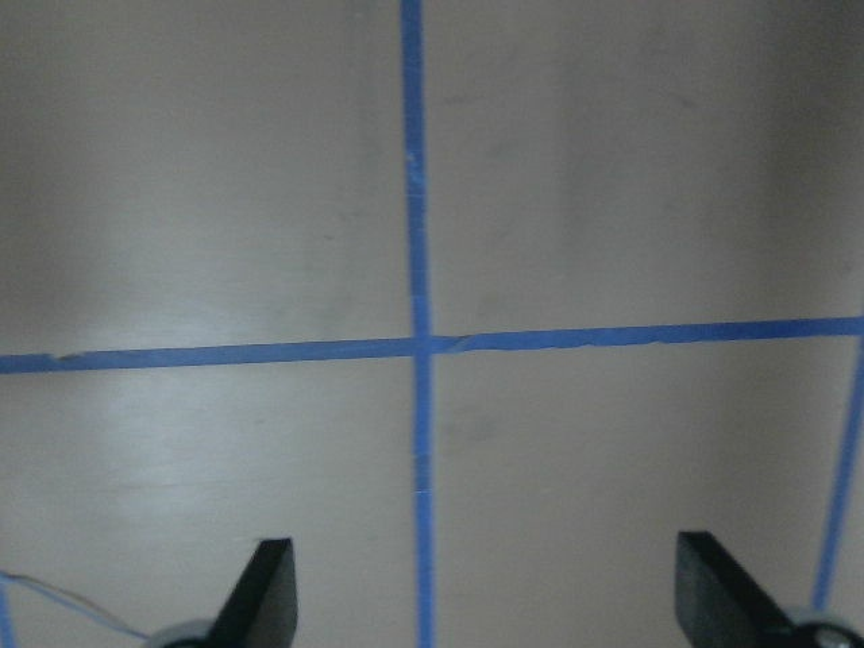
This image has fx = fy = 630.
whats the distance to the blue tape near 844,475 from the gripper fingers
Answer:
30.1 centimetres
